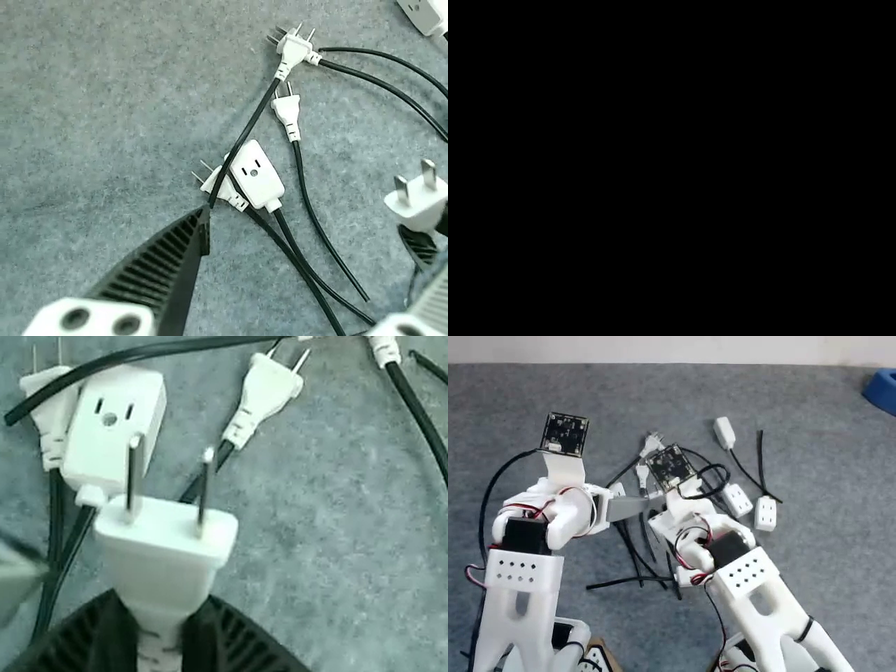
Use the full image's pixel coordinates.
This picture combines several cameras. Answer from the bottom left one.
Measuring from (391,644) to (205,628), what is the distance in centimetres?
12.7

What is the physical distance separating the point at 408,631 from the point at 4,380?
0.187 m

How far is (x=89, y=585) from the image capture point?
0.216 m

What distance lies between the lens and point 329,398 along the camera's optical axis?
0.818ft

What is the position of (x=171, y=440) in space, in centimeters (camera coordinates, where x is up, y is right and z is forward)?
(2.6, -2.1, 23.7)

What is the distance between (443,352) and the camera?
262 mm

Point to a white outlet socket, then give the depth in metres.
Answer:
(111, 428), 0.215 metres

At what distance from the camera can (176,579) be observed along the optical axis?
3.88 inches

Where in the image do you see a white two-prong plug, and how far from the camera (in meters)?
[162, 544], 0.092 meters

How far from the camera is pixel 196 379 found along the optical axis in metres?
0.247

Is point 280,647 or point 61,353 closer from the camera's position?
point 280,647

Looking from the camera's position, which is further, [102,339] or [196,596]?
[102,339]

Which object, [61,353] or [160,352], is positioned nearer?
[160,352]

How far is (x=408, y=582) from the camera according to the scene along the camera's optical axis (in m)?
0.227

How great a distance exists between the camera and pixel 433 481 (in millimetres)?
241

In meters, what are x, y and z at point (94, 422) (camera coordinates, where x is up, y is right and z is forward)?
(0.030, -0.048, 0.215)

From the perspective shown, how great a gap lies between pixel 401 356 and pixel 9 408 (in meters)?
0.168

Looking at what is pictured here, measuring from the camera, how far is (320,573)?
225 millimetres

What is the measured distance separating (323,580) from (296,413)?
7.0 centimetres
